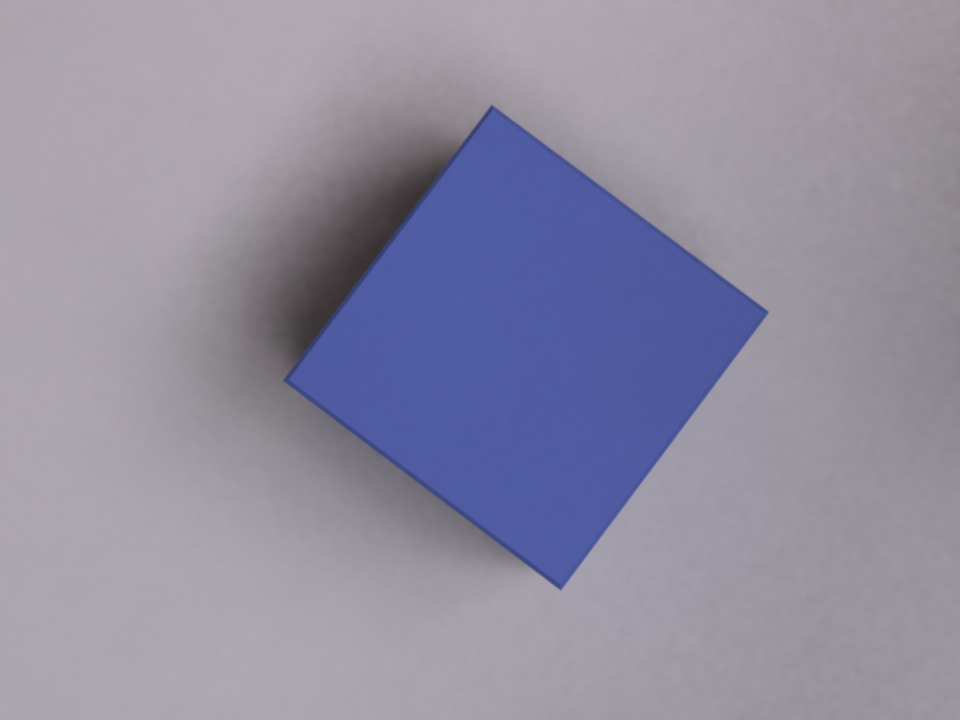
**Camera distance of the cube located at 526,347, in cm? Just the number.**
33.0

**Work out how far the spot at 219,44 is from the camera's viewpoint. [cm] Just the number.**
39.0

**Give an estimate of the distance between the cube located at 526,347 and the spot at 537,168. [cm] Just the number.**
2.9

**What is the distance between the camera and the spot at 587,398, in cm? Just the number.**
33.0

